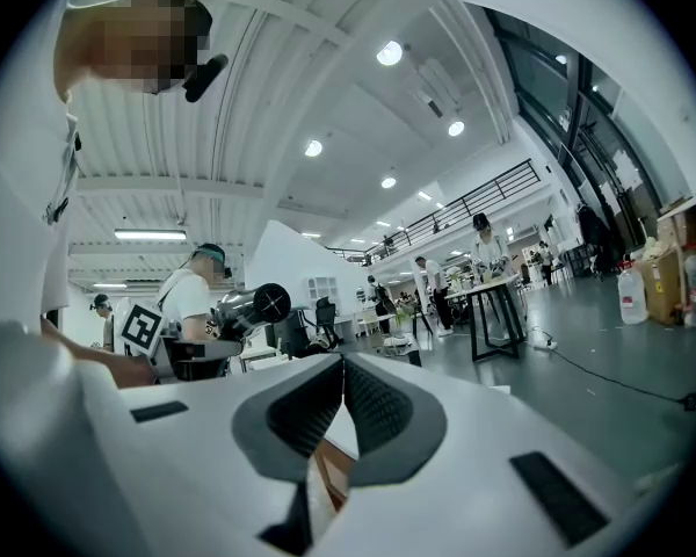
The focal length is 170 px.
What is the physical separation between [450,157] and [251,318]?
749.9 centimetres

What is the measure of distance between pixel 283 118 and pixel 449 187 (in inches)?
258.04

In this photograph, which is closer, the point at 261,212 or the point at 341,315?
the point at 261,212

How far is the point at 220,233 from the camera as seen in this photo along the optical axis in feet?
9.05

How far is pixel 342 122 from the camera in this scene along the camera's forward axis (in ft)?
12.82

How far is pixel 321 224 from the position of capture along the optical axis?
8670 millimetres

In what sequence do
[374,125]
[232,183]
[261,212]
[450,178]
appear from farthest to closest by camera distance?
[450,178], [374,125], [261,212], [232,183]

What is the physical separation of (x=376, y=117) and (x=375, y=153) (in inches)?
54.01

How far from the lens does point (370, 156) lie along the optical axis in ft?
17.40

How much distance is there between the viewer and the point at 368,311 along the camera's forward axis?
5222 mm

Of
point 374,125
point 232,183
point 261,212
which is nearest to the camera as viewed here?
point 232,183

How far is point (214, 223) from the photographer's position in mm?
2407

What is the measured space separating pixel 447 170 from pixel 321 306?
6.46 m

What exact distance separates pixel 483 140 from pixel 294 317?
301.83 inches

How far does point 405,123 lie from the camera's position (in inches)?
162.87

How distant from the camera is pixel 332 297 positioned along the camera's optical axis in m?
4.69

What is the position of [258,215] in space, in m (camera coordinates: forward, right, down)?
(2.244, -1.308, -0.904)

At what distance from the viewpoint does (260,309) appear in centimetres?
18.7

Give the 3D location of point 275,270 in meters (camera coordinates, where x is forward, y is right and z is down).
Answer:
(3.795, -1.662, -0.160)

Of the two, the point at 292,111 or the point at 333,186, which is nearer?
the point at 292,111

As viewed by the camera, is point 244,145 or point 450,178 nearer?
point 244,145

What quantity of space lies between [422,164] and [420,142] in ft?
3.16

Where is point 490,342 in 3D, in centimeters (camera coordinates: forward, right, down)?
(181.0, 180.9, 85.4)
